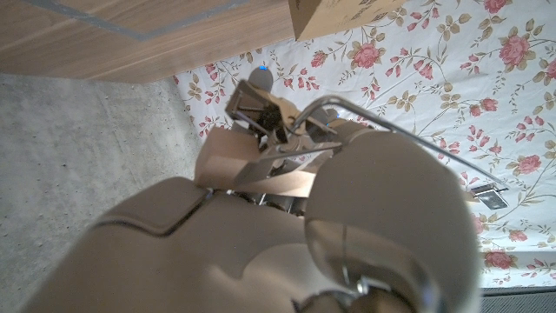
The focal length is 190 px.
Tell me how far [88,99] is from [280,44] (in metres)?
0.471

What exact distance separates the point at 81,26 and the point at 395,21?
2.015ft

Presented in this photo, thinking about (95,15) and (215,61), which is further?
(215,61)

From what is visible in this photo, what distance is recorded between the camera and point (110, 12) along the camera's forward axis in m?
0.234

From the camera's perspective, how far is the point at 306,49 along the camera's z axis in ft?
1.749

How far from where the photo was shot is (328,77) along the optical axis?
0.545 metres

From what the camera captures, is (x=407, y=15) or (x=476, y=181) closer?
(x=407, y=15)

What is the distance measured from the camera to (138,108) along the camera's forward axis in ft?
1.798

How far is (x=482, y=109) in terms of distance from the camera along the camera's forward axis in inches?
19.82

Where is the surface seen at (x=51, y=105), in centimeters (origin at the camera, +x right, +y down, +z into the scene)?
(-43.4, -10.0, 36.4)

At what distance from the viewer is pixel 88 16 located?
0.756 ft

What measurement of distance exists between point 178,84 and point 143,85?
0.097m

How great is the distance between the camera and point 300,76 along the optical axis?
556 millimetres

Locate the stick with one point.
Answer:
[361, 110]

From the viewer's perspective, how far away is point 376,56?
0.512 meters

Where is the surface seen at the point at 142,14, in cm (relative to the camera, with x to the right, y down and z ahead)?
(-18.2, -18.1, 25.3)

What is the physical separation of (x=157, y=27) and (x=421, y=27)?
0.580m

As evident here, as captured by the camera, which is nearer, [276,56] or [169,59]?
[169,59]
